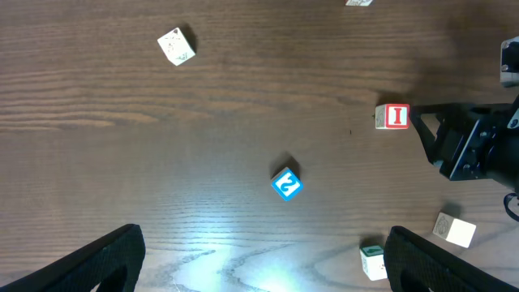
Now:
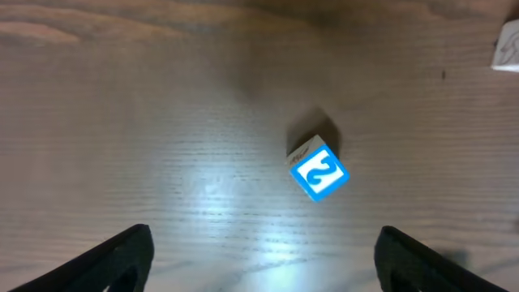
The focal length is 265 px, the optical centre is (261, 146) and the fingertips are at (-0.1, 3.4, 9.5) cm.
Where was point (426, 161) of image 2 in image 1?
[349, 179]
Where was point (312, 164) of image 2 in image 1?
[283, 180]
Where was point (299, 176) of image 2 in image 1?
[276, 186]
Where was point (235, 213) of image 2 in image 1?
[241, 216]
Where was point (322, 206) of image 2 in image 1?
[293, 208]
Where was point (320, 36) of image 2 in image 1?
[285, 115]
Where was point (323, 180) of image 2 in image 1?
[289, 189]
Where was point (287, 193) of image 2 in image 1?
[272, 201]
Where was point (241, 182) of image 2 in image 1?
[245, 196]
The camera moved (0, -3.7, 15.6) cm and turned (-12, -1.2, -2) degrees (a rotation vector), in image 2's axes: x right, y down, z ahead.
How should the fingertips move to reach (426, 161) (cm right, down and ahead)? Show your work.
Match in image 1: (349, 179)
Lens distortion: small
Without the rotation = (349, 179) rotated by (12, 1.2, 2) degrees = (355, 126)
Shift in x = 355 - 426 = -71 px
Pixels from centre = 355 - 261 = 94 px
Depth = (focal length × move right - pixels from centre × move ahead) / shift = (265 × 0 - 94 × 15.6) / (-71) = (0 - 1466.4) / (-71) = -1466.4 / (-71) = 20.7 cm
Right of the camera ≈ 13.1 cm
Down from the camera ≈ 1.2 cm
From the fingertips = (right, down, depth) - fingertips = (13.1, 1.2, 20.7) - (-0.1, 3.4, 9.5) = (13.2, -2.2, 11.2) cm
Between the fingers? no
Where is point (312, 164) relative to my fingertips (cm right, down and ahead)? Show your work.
Match in image 1: (283, 180)
Lens distortion: small
Without the rotation = (283, 180) rotated by (12, 1.2, 2) degrees = (288, 125)
Shift in y = 125 - 164 = -39 px
Pixels from centre = 125 - 146 = -21 px
Depth = (focal length × move down - pixels from centre × move ahead) / shift = (265 × (-3.7) - (-21) × 15.6) / (-39) = (-980.5 - (-327.6)) / (-39) = -652.9 / (-39) = 16.7 cm
Right of the camera = (x - centre x) × depth / focal length = (312 - 261) × 16.7 / 265 = 3.2 cm
Down from the camera = (y - centre y) × depth / focal length = (164 - 146) × 16.7 / 265 = 1.1 cm
From the fingertips = (right, down, depth) - fingertips = (3.2, 1.1, 16.7) - (-0.1, 3.4, 9.5) = (3.3, -2.3, 7.2) cm
Between the fingers? no
